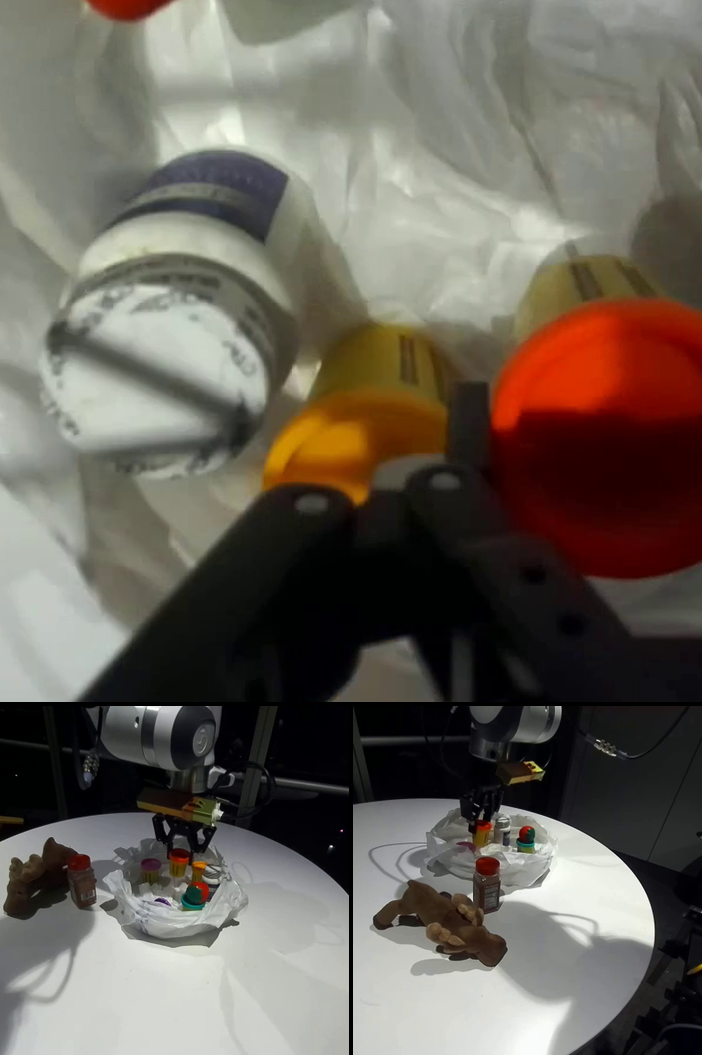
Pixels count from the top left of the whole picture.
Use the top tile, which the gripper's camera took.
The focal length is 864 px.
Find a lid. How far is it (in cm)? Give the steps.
Pixel: (635, 431)
Edge pixels: (634, 299), (634, 578)
Size in pixels = 578 - 299 = 279 px
Real size ≈ 4.7 cm
Distance from the camera = focal length · real size / size in pixels = 864 · 4.7 / 279 = 14.6 cm
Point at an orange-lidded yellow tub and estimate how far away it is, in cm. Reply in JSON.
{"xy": [364, 408], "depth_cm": 19.1}
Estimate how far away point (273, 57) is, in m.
0.198
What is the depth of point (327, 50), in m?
0.198
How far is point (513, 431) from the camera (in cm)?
14.3
